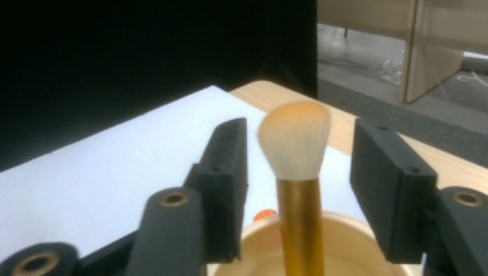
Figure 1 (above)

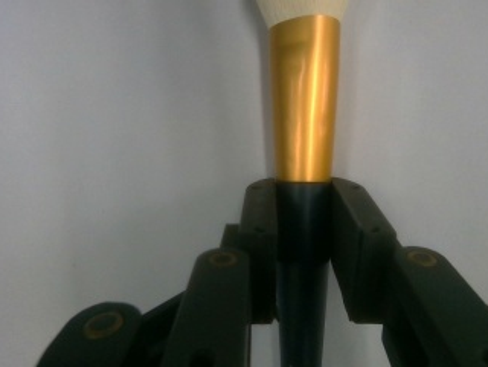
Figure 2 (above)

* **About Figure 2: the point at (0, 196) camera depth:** 11.5 centimetres
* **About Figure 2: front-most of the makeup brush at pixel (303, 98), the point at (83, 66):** The makeup brush at pixel (303, 98)
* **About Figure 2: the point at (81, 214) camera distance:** 11.3 centimetres
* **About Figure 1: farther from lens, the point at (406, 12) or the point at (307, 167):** The point at (406, 12)
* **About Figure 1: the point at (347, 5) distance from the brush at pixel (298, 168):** 178.3 centimetres
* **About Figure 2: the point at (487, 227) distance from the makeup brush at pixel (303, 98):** 7.8 centimetres
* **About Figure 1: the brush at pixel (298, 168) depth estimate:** 13.4 centimetres
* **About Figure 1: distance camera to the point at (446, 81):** 175.9 centimetres
